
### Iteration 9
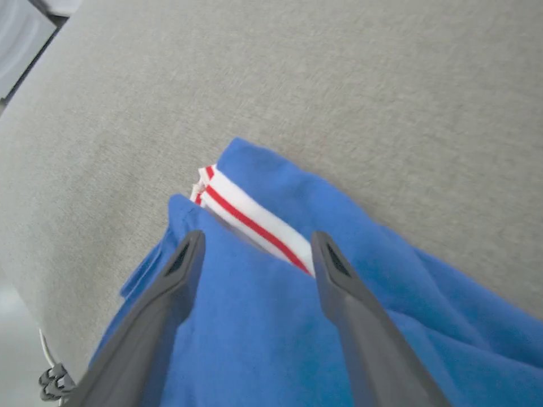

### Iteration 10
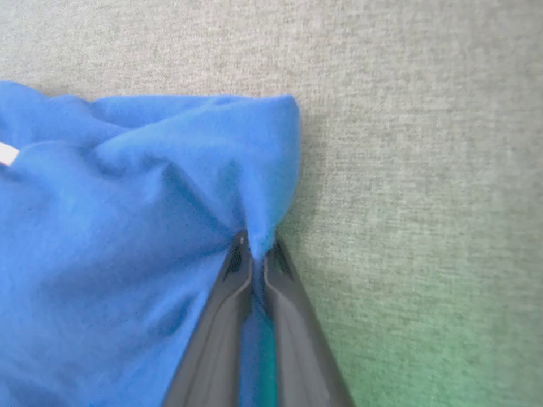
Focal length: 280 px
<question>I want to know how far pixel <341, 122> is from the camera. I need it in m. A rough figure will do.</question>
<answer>The camera is 0.10 metres from pixel <341, 122>.</answer>
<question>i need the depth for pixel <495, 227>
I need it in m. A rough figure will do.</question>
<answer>Somewhere near 0.08 metres.</answer>
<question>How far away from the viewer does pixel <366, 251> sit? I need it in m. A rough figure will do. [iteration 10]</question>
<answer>Roughly 0.09 metres.</answer>
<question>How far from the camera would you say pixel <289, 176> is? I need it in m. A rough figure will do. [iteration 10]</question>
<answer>Roughly 0.09 metres.</answer>
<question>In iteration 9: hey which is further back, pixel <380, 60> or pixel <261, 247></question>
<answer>Farther: pixel <380, 60></answer>
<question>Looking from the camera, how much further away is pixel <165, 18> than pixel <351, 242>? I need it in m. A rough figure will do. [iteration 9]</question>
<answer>Pixel <165, 18> sits 0.18 metres further back.</answer>
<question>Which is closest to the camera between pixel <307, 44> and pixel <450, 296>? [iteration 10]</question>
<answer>It looks like pixel <450, 296> is nearer.</answer>
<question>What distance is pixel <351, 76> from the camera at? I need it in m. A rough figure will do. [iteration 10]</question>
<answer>Estimated at 0.10 metres.</answer>
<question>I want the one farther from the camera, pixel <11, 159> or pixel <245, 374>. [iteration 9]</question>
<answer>Pixel <11, 159> is further away.</answer>
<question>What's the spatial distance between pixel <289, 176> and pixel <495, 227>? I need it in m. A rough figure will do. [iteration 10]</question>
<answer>0.06 metres</answer>
